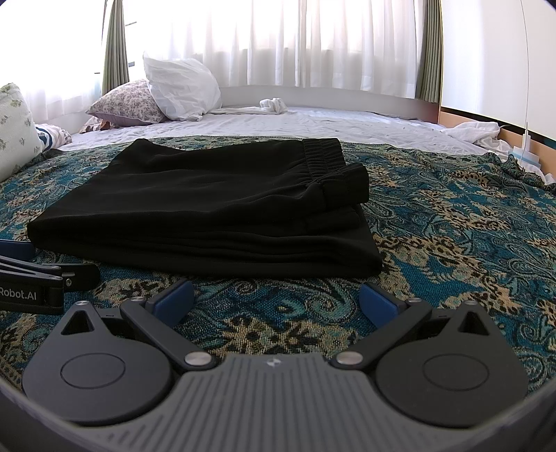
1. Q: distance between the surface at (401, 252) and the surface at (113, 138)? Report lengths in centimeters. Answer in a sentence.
A straight line from the surface at (401, 252) to the surface at (113, 138) would be 92.0cm long.
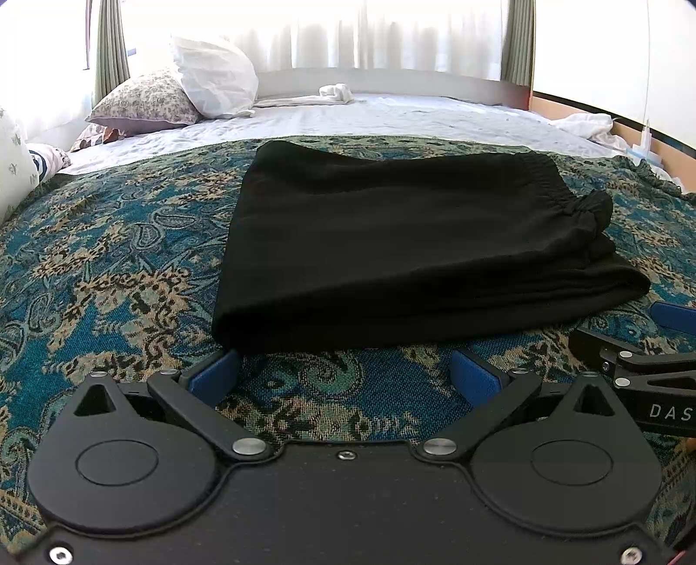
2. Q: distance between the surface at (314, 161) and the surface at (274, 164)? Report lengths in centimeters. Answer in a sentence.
A straight line from the surface at (314, 161) to the surface at (274, 164) would be 4.0cm long.
